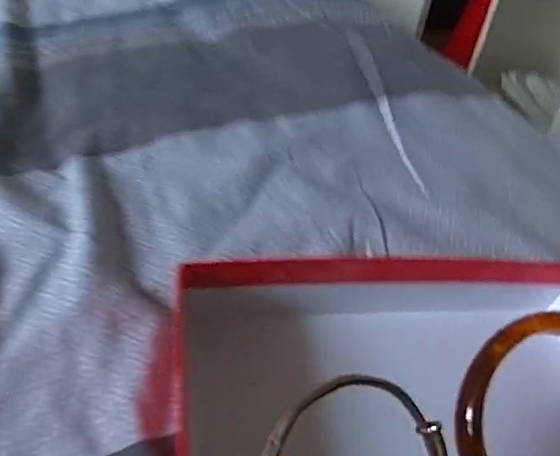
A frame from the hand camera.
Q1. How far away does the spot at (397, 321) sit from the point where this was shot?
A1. roughly 24.6 cm

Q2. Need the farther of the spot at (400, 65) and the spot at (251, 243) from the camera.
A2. the spot at (400, 65)

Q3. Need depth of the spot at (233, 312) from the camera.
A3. roughly 22.5 cm

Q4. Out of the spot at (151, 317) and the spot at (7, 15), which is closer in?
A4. the spot at (151, 317)

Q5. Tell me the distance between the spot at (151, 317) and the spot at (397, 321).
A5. roughly 11.6 cm

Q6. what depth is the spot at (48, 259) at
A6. roughly 24.2 cm

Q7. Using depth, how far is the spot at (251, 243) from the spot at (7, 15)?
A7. roughly 41.5 cm

